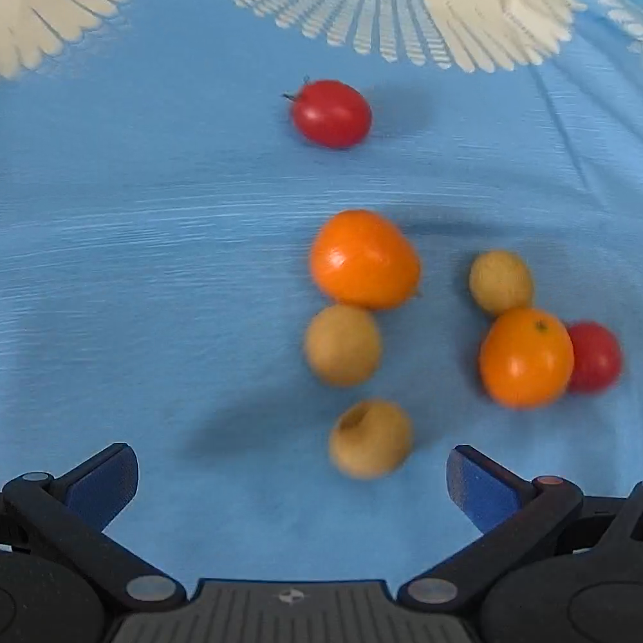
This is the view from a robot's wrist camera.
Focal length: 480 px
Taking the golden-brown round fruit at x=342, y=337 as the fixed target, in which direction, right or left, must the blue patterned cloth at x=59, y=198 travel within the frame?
right
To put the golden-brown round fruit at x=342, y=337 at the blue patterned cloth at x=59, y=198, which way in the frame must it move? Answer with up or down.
up
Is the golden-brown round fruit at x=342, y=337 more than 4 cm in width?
nope
